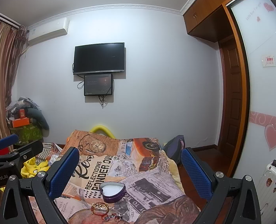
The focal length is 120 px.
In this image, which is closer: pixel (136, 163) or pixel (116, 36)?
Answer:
pixel (136, 163)
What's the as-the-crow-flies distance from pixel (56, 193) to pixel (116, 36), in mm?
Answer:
1903 millimetres
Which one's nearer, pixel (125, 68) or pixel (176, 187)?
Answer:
pixel (176, 187)
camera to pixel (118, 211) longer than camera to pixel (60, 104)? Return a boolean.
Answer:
false
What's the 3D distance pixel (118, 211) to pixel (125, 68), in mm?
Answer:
1624 millimetres
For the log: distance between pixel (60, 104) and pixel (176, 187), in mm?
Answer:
1810 millimetres
